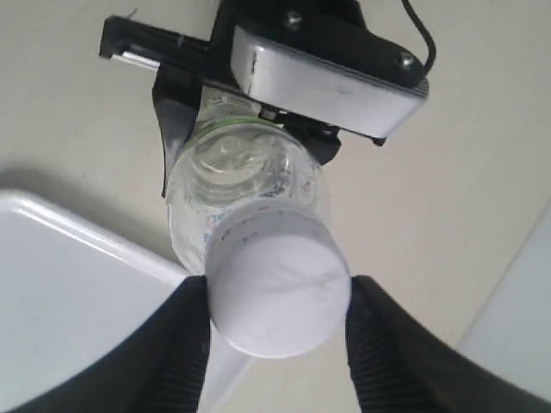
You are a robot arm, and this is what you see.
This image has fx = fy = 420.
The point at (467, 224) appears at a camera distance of 472 millimetres.
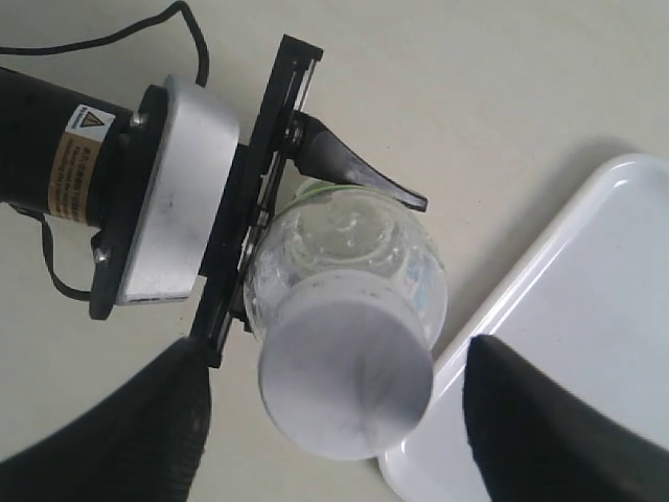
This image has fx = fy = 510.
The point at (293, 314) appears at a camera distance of 106 millimetres.
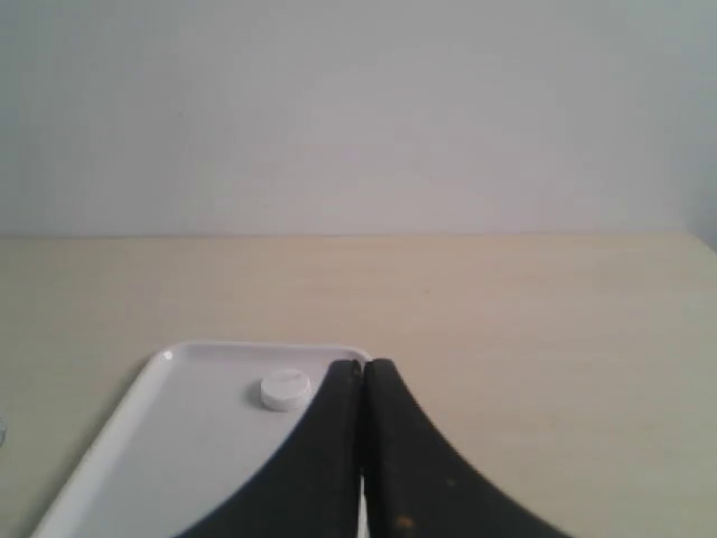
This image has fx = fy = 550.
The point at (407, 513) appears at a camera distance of 65 millimetres.
